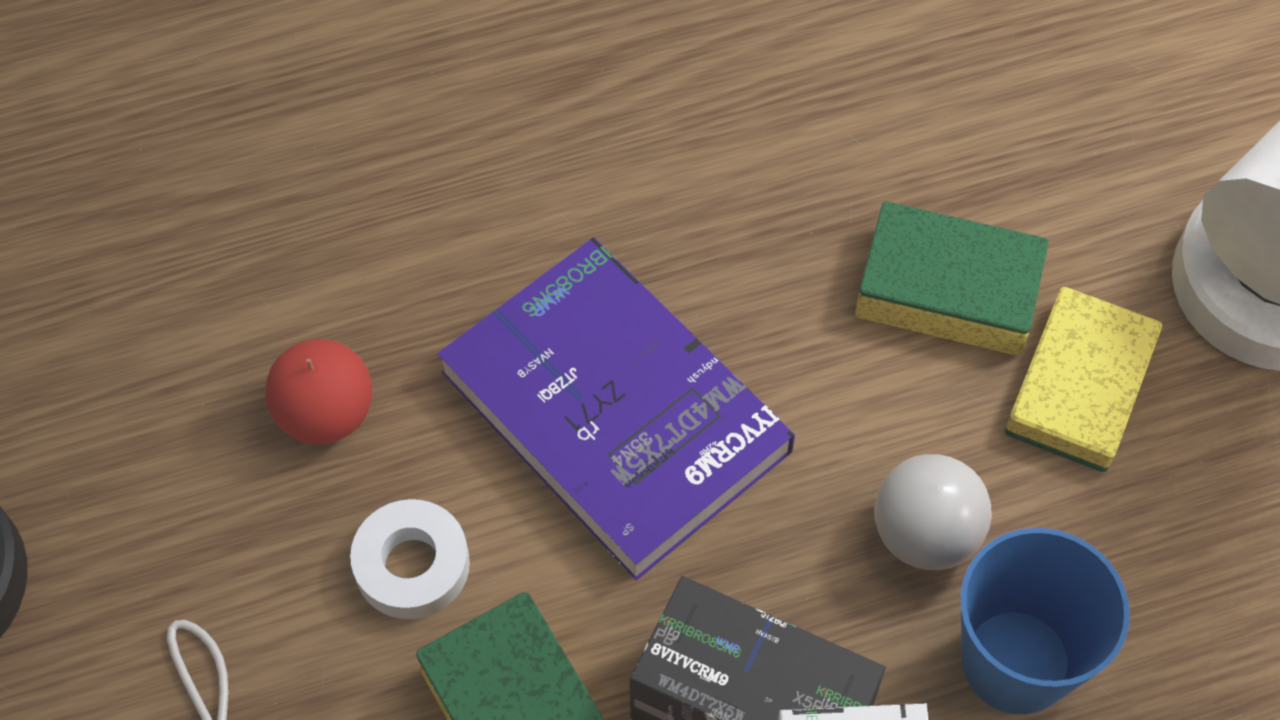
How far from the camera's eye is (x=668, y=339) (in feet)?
3.840

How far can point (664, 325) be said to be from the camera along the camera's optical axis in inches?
46.26

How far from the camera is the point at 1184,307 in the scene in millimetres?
1199

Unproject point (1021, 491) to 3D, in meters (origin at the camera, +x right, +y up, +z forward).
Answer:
(0.228, -0.079, 1.150)

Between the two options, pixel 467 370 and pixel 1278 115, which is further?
pixel 1278 115

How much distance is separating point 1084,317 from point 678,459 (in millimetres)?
268

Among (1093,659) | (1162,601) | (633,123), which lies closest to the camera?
(1093,659)

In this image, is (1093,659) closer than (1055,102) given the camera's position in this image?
Yes

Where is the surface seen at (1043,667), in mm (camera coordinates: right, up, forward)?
(230, -175, 1094)

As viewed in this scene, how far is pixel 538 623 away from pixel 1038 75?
1.699 feet

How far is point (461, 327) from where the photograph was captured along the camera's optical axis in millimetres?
1204

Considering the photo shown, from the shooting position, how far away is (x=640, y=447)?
1136mm

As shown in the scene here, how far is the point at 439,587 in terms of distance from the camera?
1103mm

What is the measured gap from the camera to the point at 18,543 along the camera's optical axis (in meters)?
1.116

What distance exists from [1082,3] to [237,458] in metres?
0.647

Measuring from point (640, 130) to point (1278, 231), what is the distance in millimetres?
414

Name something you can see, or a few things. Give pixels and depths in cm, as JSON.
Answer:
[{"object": "sponge", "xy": [952, 278], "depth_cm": 117.9}, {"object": "ball", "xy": [932, 512], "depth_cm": 107.5}]

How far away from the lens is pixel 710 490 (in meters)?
1.123
